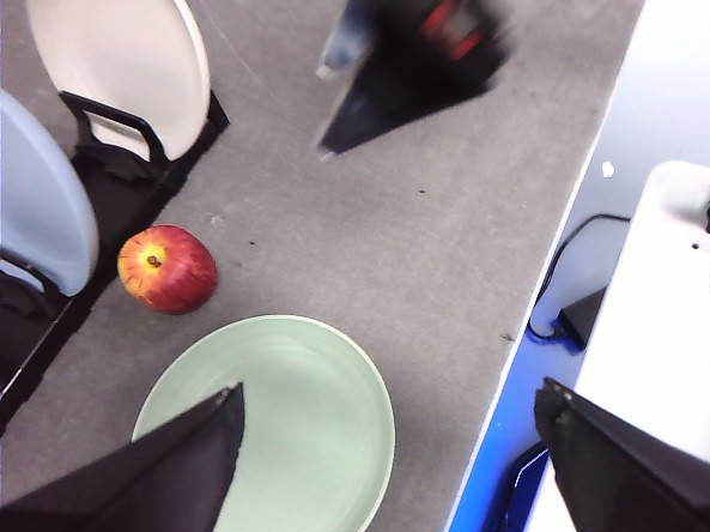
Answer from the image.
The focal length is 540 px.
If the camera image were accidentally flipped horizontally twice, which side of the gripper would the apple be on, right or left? left
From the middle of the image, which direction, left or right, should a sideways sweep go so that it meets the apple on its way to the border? left
